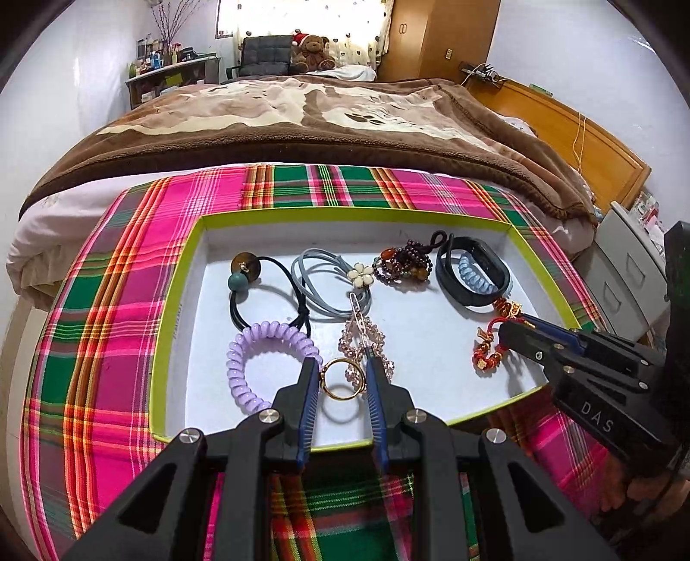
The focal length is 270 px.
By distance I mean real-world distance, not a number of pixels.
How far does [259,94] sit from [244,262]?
1.030 m

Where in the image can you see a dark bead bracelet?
[401,265]

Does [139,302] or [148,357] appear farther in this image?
[139,302]

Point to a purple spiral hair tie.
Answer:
(250, 358)

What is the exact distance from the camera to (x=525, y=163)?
2.051 ft

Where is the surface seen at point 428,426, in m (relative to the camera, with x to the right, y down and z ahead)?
(0.027, 0.040, 0.072)

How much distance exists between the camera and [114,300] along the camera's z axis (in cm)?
14.6

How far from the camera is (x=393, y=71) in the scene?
5.061 feet

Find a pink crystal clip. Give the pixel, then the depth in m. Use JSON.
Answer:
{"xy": [362, 341], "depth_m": 0.150}

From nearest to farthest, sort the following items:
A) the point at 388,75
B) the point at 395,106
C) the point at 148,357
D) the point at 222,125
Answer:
the point at 148,357 < the point at 222,125 < the point at 395,106 < the point at 388,75

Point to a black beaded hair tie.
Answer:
(242, 276)

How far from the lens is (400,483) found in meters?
0.108

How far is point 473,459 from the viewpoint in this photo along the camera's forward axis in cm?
6.2

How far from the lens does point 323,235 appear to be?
0.636ft

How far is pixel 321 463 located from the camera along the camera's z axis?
111mm

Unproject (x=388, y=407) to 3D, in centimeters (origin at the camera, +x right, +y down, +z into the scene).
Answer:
(1.6, 3.8, 8.5)

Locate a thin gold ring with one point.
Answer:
(343, 379)

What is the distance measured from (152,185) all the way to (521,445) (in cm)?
42.5

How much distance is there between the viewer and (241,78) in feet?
4.560

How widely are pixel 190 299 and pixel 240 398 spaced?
0.071 meters

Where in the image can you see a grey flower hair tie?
(328,280)

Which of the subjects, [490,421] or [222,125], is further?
[222,125]

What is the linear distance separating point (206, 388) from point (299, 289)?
0.261ft
